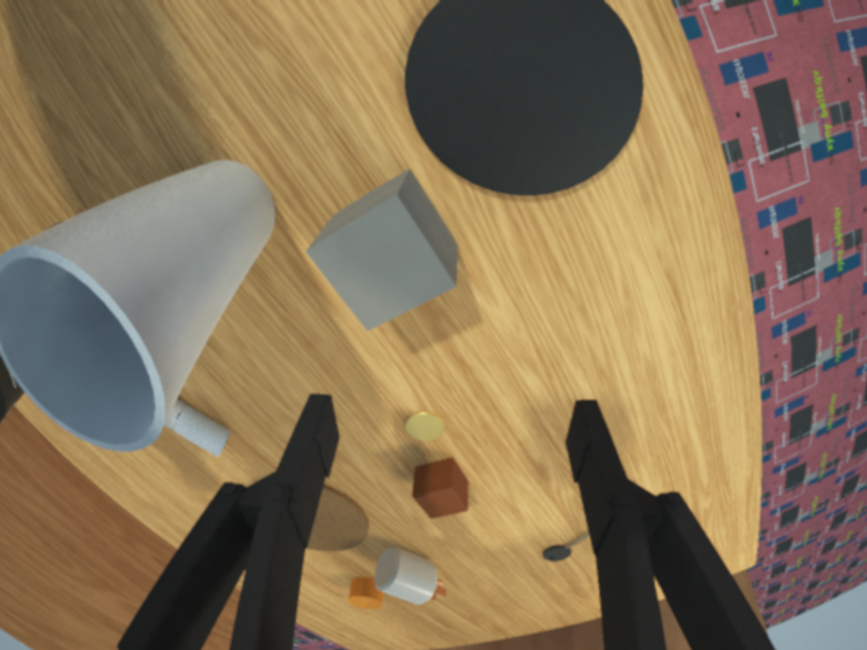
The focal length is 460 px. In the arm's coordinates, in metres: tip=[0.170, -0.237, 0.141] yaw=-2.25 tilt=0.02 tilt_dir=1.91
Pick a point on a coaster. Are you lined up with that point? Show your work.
Coaster: pixel (524, 90)
Where the gripper would land: (456, 328)
Offset right in the image ≈ 0.024 m
Offset up in the image ≈ 0.108 m
Image right, in the arm's axes = (cos(yaw), sin(yaw)) = (cos(-2.25), sin(-2.25)) = (-0.628, -0.778)
Image up, in the arm's axes = (-sin(yaw), cos(yaw)) = (0.778, -0.628)
Move = offset right × image right + offset up × image up = 0.024 × (-0.628, -0.778) + 0.108 × (0.778, -0.628) = (0.069, -0.086) m
Goal = tip + move = (0.170, -0.237) + (0.069, -0.086) = (0.239, -0.323) m
Distance to move = √(0.069² + (-0.086)²) = 0.110 m
Lined up (within 0.02 m)? 0.110 ≥ 0.02, so no
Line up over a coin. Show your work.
Coin: pixel (425, 425)
Where the gripper would land: (456, 328)
Offset right in the image ≈ -0.015 m
Offset up in the image ≈ -0.062 m
Image right, in the arm's axes = (cos(yaw), sin(yaw)) = (cos(-2.25), sin(-2.25)) = (-0.628, -0.778)
Image up, in the arm's axes = (-sin(yaw), cos(yaw)) = (0.778, -0.628)
Move = offset right × image right + offset up × image up = -0.015 × (-0.628, -0.778) + (-0.062) × (0.778, -0.628) = (-0.039, 0.051) m
Goal = tip + move = (0.170, -0.237) + (-0.039, 0.051) = (0.131, -0.186) m
Distance to move = √((-0.039)² + 0.051²) = 0.064 m
Lined up to begin with (within 0.02 m)? 0.064 ≥ 0.02, so no
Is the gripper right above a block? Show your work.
Block: pixel (387, 252)
Where the gripper would land: (456, 328)
Offset right in the image ≈ -0.023 m
Offset up in the image ≈ 0.055 m
Image right, in the arm's axes = (cos(yaw), sin(yaw)) = (cos(-2.25), sin(-2.25)) = (-0.628, -0.778)
Image up, in the arm's axes = (-sin(yaw), cos(yaw)) = (0.778, -0.628)
Move = offset right × image right + offset up × image up = -0.023 × (-0.628, -0.778) + 0.055 × (0.778, -0.628) = (0.057, -0.017) m
Goal = tip + move = (0.170, -0.237) + (0.057, -0.017) = (0.227, -0.254) m
Distance to move = √(0.057² + (-0.017)²) = 0.059 m
Lined up (within 0.02 m)? 0.059 ≥ 0.02, so no
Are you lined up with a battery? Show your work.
Battery: pixel (197, 428)
Where the gripper would land: (456, 328)
Offset right in the image ≈ -0.151 m
Offset up in the image ≈ -0.063 m
Image right, in the arm's axes = (cos(yaw), sin(yaw)) = (cos(-2.25), sin(-2.25)) = (-0.628, -0.778)
Image up, in the arm's axes = (-sin(yaw), cos(yaw)) = (0.778, -0.628)
Move = offset right × image right + offset up × image up = -0.151 × (-0.628, -0.778) + (-0.063) × (0.778, -0.628) = (0.046, 0.157) m
Goal = tip + move = (0.170, -0.237) + (0.046, 0.157) = (0.216, -0.080) m
Distance to move = √(0.046² + 0.157²) = 0.164 m
Lined up (within 0.02 m)? 0.164 ≥ 0.02, so no
